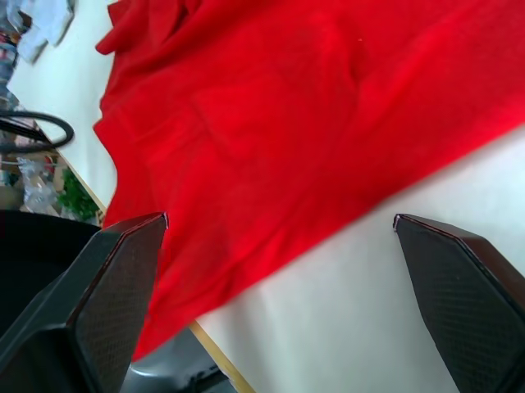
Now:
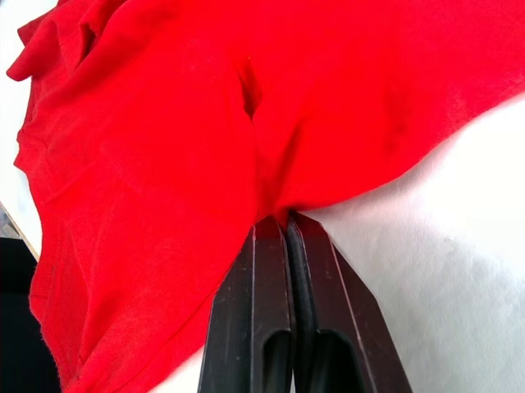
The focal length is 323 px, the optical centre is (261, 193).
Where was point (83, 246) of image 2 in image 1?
[179, 201]
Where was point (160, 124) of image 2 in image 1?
[268, 89]
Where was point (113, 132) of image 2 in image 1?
[214, 97]
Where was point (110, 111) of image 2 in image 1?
[210, 79]
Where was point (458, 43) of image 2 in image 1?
out of view
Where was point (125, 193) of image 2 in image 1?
[229, 152]
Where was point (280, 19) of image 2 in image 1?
out of view
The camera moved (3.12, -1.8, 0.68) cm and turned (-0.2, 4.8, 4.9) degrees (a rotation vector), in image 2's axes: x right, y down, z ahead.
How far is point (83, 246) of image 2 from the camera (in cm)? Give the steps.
Same point in image 1: (179, 201)
Lens distortion: small
Without the rotation = (179, 201) rotated by (0.2, -4.8, -4.9) degrees = (151, 208)
Disparity in x = 151 - 83 = 68 px
Pixels from centre = 151 - 261 = -110 px
Depth = (focal length * move right - pixels from centre * move ahead) / disparity = (323 * 3.12 - (-110) * 0.68) / 68 = (1007.76 - (-74.8)) / 68 = 1082.56 / 68 = 15.9 cm
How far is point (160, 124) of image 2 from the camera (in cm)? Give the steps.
Same point in image 1: (268, 89)
Lens distortion: small
Without the rotation = (268, 89) rotated by (0.2, -4.8, -4.9) degrees = (232, 88)
Disparity in x = 232 - 160 = 72 px
Pixels from centre = 232 - 261 = -29 px
Depth = (focal length * move right - pixels from centre * move ahead) / disparity = (323 * 3.12 - (-29) * 0.68) / 72 = (1007.76 - (-19.72)) / 72 = 1027.48 / 72 = 14.3 cm
